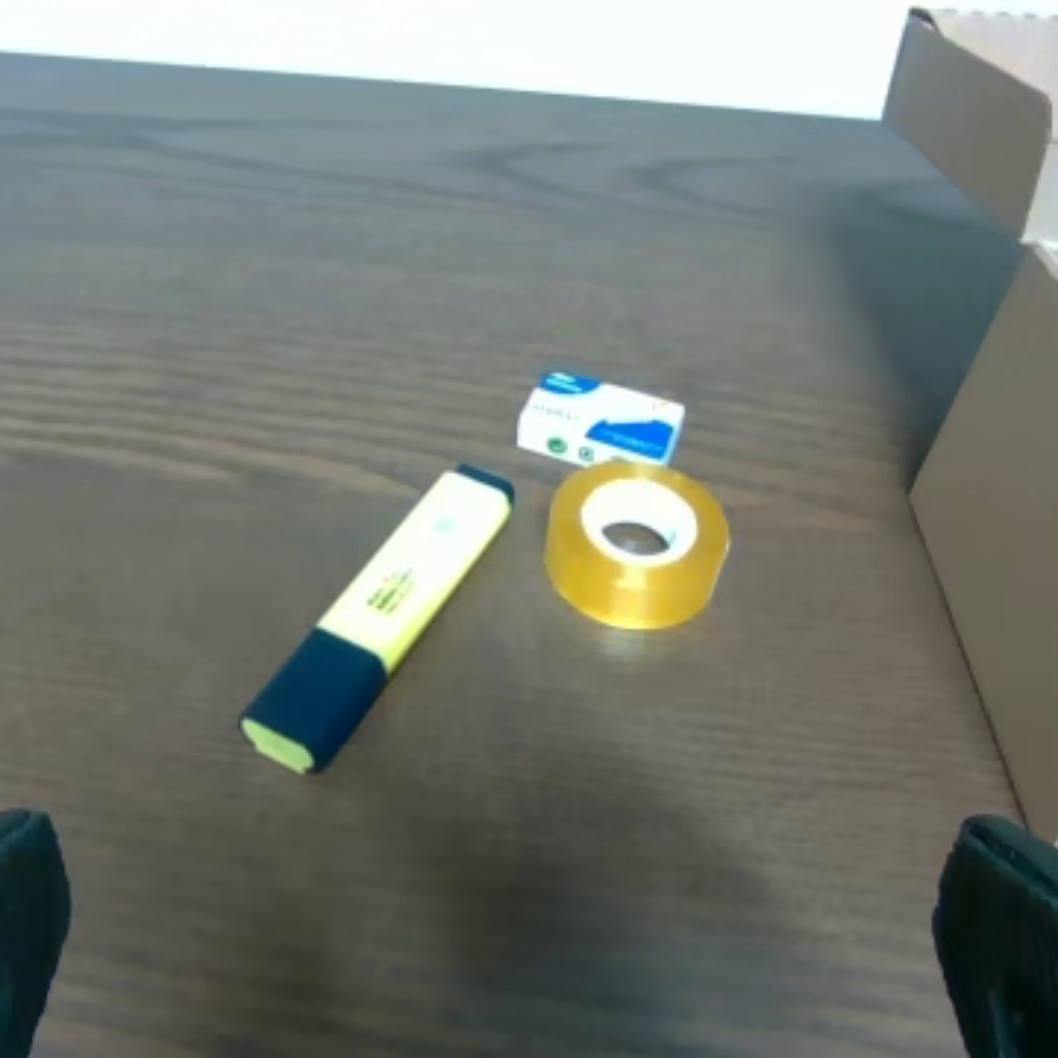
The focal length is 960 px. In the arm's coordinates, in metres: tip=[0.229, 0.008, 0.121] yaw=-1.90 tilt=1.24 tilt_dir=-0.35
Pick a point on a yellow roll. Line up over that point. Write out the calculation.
Yellow roll: pixel (627, 589)
Going straight down, the gripper lands: below the picture
Error right in the picture ≈ 0.046 m
Error up in the picture ≈ 0.143 m
Picture right, in the arm's axes = (cos(yaw), sin(yaw)) = (cos(-1.90), sin(-1.90)) = (-0.323, -0.946)
Picture up, in the arm's axes = (-sin(yaw), cos(yaw)) = (0.946, -0.323)
Move = error right · picture right + error up · picture up = 0.046 · (-0.323, -0.946) + 0.143 · (0.946, -0.323) = (0.120, -0.090) m
New position = tip + move = (0.229, 0.008) + (0.120, -0.090) = (0.349, -0.082) m
Distance to move = √(0.120² + (-0.090)²) = 0.150 m
Lined up before moving (within 0.02 m)? 0.150 ≥ 0.02, so no
